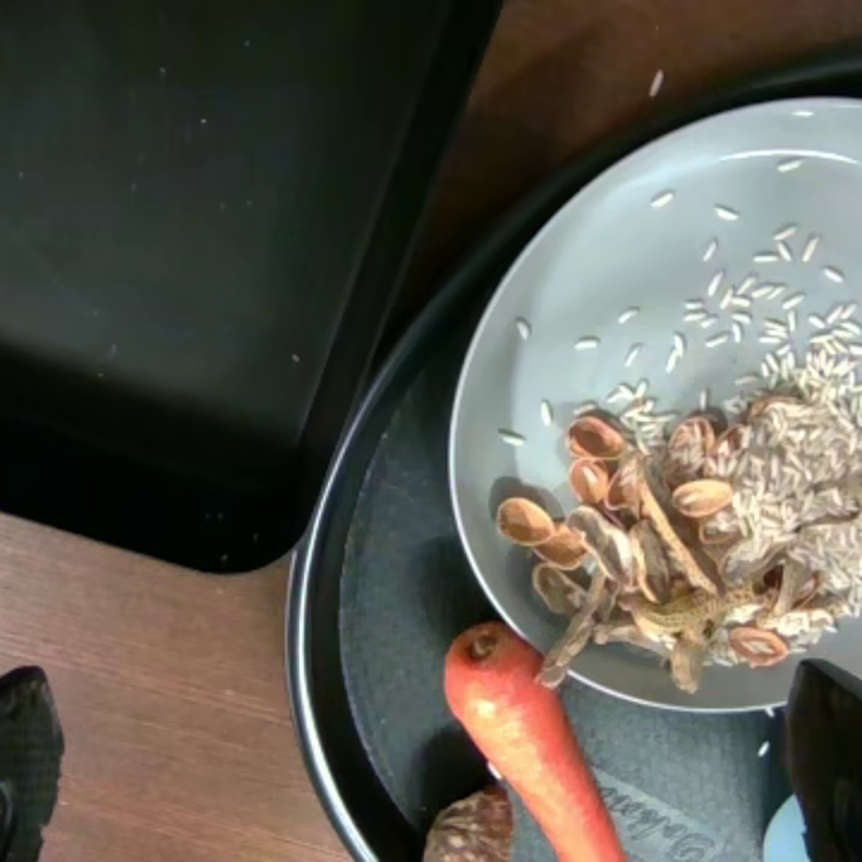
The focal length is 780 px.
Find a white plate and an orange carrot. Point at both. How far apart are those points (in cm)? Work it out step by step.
White plate: pixel (848, 168), depth ≈ 21.3 cm
Orange carrot: pixel (508, 709), depth ≈ 24.4 cm
Difference in the image plane ≈ 18.4 cm
Depth difference = 24.4 − 21.3 = 3.1 cm
Total distance = √(difference in the image plane² + depth difference²) = √(18.4² + 3.1²) = 18.7 cm
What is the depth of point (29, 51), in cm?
20.0
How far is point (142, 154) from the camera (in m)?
0.209
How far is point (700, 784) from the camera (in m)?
0.292
